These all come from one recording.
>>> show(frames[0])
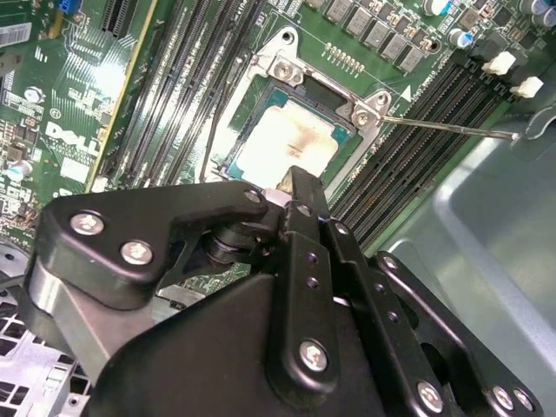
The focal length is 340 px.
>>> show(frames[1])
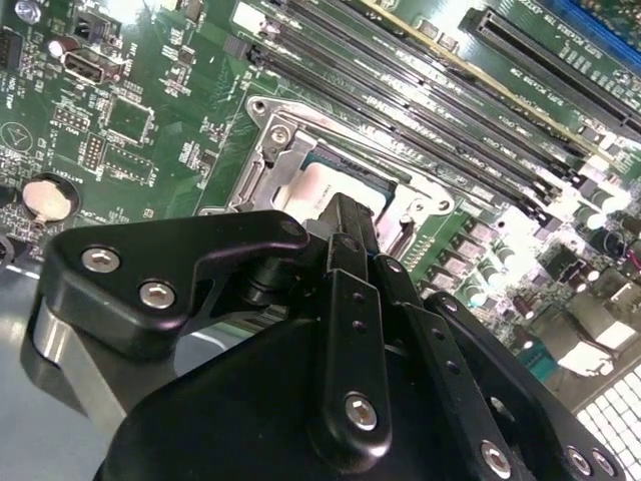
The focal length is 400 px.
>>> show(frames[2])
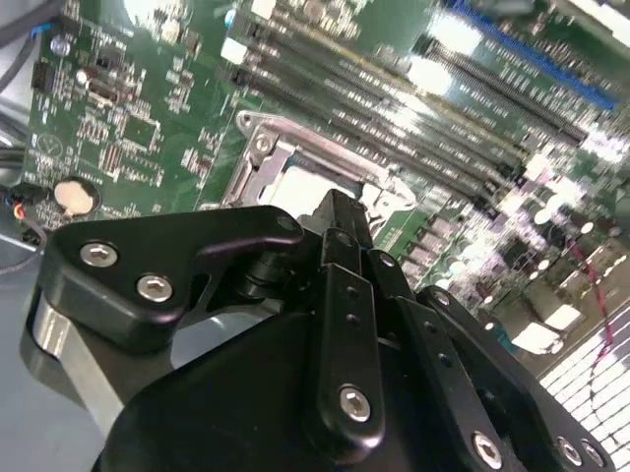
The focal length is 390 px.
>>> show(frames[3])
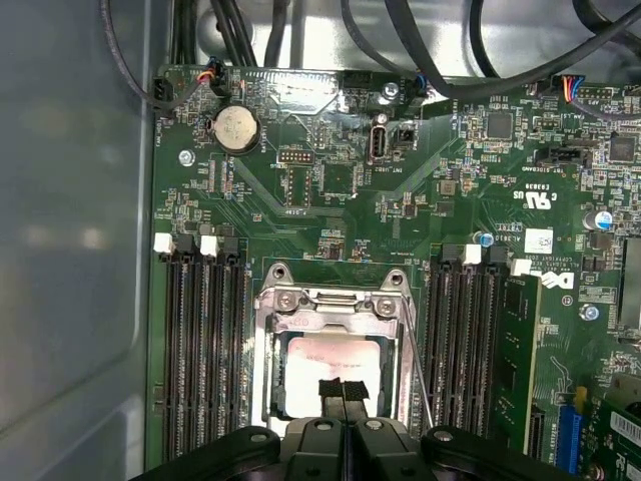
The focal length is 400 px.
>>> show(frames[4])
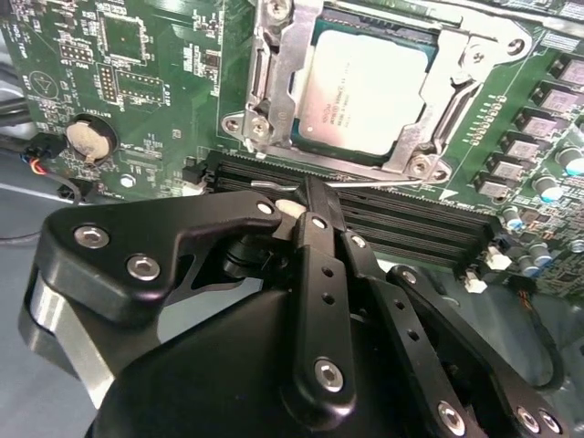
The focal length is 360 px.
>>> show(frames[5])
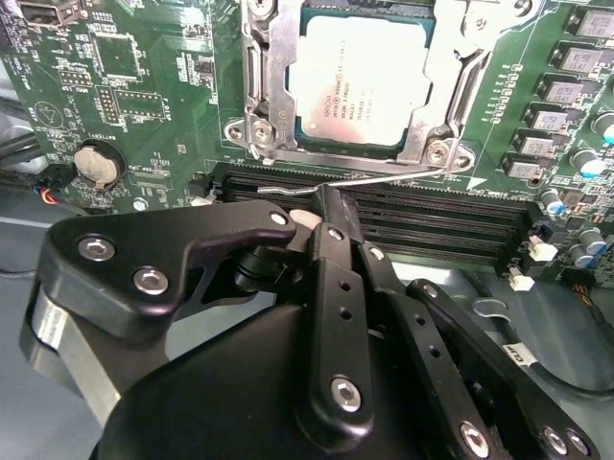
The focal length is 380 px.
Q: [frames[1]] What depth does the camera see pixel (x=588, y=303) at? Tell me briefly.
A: Pixel (x=588, y=303) sits about 0.207 m away.
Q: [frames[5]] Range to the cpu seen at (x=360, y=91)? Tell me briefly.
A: 0.136 m, roughly.
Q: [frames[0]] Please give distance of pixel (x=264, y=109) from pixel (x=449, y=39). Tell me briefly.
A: It comes to 0.094 m.
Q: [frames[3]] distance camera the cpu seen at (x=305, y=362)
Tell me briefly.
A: Approximately 0.186 m.
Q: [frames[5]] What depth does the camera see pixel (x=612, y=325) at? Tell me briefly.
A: About 0.177 m from the camera.
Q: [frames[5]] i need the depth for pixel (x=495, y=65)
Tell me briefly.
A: Around 0.131 m.
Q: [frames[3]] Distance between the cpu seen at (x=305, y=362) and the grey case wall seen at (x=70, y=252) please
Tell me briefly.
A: Estimated: 0.108 m.
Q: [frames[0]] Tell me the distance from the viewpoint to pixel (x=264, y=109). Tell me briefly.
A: It's 0.170 m away.
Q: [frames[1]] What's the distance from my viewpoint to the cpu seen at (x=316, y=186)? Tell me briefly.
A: Depth: 0.173 m.
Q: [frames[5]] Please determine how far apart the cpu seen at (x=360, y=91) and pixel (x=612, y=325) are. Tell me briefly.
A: Around 0.162 m, point to point.
